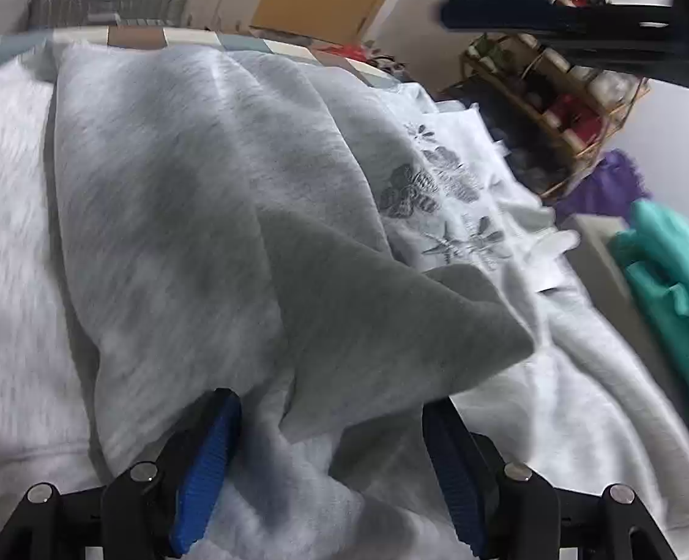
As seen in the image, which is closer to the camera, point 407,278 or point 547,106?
point 407,278

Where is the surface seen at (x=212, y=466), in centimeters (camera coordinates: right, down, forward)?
(-3.2, 4.5, 8.0)

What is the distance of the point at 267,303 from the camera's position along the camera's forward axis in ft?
0.36

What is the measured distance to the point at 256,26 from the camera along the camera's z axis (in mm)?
1579

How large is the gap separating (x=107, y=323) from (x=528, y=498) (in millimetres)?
121

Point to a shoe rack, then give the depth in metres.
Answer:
[559, 90], 1.053 metres

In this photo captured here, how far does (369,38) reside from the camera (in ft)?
6.19

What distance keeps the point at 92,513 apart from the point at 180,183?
0.350 feet

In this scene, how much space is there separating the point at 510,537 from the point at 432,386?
5.1 centimetres

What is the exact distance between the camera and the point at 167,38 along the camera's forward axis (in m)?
0.32

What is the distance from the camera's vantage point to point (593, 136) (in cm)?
100.9

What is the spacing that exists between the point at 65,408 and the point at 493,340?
131mm

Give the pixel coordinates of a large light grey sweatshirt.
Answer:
[184,207]

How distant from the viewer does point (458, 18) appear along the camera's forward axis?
12.3cm

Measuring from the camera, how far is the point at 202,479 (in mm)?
73

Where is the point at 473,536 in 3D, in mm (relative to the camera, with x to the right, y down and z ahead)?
(29, 54, 64)

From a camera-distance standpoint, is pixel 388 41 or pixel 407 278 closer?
pixel 407 278

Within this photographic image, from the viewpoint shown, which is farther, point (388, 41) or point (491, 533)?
point (388, 41)

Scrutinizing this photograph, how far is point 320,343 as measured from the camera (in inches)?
4.24
